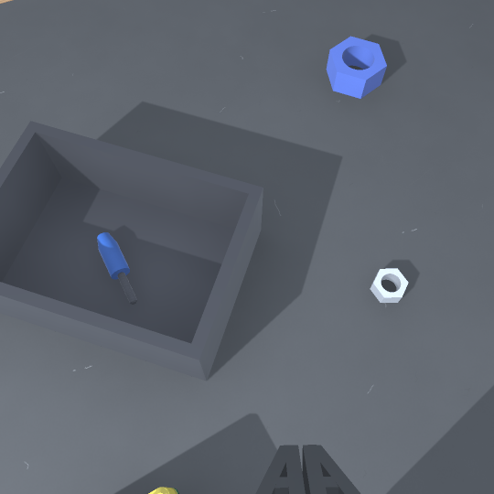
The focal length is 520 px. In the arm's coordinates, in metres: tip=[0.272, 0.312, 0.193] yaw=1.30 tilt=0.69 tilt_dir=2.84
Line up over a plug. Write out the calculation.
Plug: pixel (115, 263)
Going straight down, the gripper lands at: (275, 475)
Offset right in the picture ≈ -0.079 m
Offset up in the picture ≈ 0.099 m
Picture right, in the arm's axes = (cos(yaw), sin(yaw)) = (cos(1.30), sin(1.30)) = (0.267, 0.964)
Picture up, in the arm's axes = (-sin(yaw), cos(yaw)) = (-0.964, 0.267)
Move = offset right × picture right + offset up × picture up = -0.079 × (0.267, 0.964) + 0.099 × (-0.964, 0.267) = (-0.117, -0.050) m
Goal = tip + move = (0.272, 0.312) + (-0.117, -0.050) = (0.155, 0.262) m
Length of the move = √((-0.117)² + (-0.050)²) = 0.127 m
Lined up already (within 0.02 m)? 0.127 ≥ 0.02, so no
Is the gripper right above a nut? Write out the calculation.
Nut: pixel (392, 277)
Going straight down, the gripper lands at: (275, 475)
Offset right in the picture ≈ 0.065 m
Offset up in the picture ≈ 0.096 m
Picture right, in the arm's axes = (cos(yaw), sin(yaw)) = (cos(1.30), sin(1.30)) = (0.267, 0.964)
Picture up, in the arm's axes = (-sin(yaw), cos(yaw)) = (-0.964, 0.267)
Move = offset right × picture right + offset up × picture up = 0.065 × (0.267, 0.964) + 0.096 × (-0.964, 0.267) = (-0.075, 0.088) m
Goal = tip + move = (0.272, 0.312) + (-0.075, 0.088) = (0.197, 0.400) m
Length of the move = √((-0.075)² + 0.088²) = 0.116 m
Lined up (within 0.02 m)? 0.116 ≥ 0.02, so no
